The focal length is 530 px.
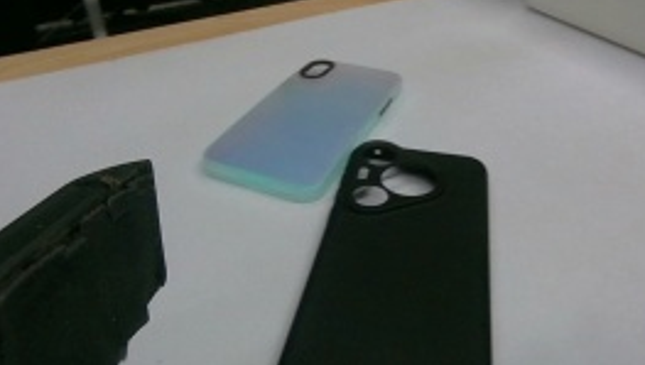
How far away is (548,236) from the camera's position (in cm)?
25.8

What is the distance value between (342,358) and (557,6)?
420 mm

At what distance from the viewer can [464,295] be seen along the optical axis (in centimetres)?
21.8

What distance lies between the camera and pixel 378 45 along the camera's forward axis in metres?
0.444

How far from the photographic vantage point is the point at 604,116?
1.147ft

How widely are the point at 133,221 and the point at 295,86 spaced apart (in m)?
0.288

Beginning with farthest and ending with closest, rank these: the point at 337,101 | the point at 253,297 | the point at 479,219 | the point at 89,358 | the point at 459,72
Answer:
1. the point at 459,72
2. the point at 337,101
3. the point at 479,219
4. the point at 253,297
5. the point at 89,358

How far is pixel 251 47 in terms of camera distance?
1.436 ft

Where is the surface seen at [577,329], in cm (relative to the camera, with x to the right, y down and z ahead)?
(10.6, 6.1, 21.4)

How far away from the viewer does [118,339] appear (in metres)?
0.080

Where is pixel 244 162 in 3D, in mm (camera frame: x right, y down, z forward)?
(-42, -11, 297)

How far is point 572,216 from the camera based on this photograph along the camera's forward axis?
270mm

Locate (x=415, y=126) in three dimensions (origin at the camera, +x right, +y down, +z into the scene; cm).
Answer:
(6.1, -3.7, 34.1)

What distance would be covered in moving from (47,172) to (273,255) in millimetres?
143

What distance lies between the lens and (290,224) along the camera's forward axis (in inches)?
10.66

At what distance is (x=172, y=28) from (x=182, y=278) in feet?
1.141

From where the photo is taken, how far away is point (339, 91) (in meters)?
0.357

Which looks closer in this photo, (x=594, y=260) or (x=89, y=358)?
(x=89, y=358)

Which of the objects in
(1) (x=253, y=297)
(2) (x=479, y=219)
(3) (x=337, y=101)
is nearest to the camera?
(1) (x=253, y=297)

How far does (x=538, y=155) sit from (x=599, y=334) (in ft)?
0.430

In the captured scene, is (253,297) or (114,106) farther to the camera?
(114,106)

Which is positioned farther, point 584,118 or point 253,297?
point 584,118
